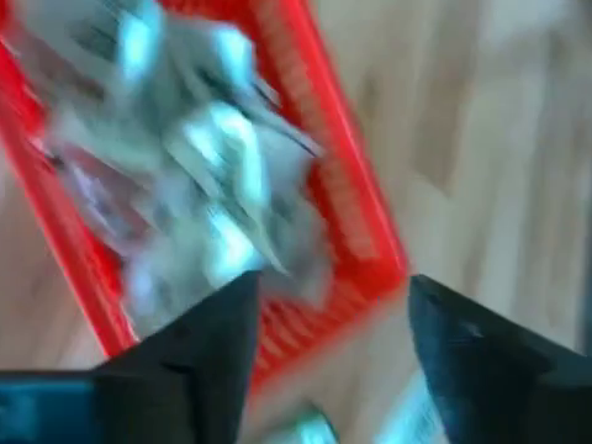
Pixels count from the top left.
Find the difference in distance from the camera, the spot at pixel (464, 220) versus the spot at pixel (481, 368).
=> ~20.2 centimeters
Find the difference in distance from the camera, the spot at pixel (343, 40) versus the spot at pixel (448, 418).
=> ~15.3 centimeters
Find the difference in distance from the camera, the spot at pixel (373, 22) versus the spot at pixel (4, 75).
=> ~14.1 centimeters
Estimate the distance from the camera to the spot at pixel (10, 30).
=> ~12.2 centimeters
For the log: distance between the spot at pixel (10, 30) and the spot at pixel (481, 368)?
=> ~15.6 centimeters
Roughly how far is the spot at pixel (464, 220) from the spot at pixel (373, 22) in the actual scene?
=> ~14.4 centimeters
